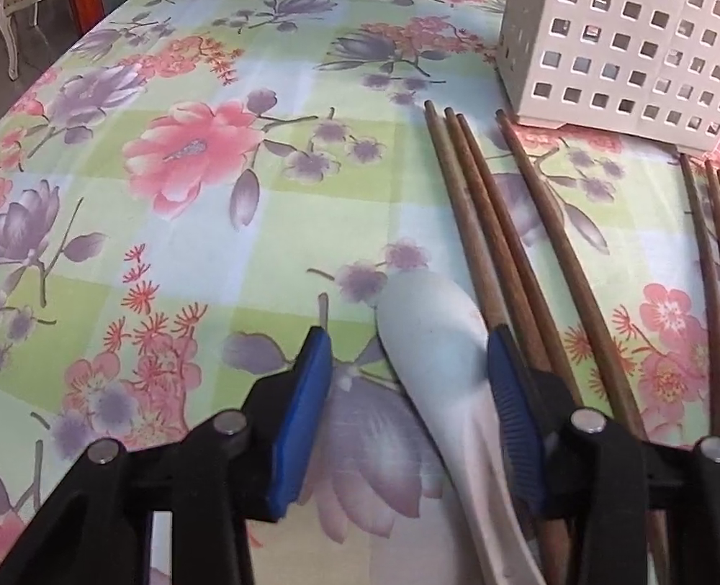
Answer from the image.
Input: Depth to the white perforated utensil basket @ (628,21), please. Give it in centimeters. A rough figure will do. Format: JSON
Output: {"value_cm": 15}
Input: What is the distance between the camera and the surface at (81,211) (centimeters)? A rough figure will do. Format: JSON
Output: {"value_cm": 18}
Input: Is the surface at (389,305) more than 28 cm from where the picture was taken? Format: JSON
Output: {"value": false}
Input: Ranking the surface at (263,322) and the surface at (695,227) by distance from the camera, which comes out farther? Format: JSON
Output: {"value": "surface at (695,227)"}
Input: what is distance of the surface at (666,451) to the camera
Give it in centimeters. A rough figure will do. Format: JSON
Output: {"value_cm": 7}
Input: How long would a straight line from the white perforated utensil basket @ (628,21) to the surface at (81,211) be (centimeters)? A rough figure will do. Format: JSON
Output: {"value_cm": 28}
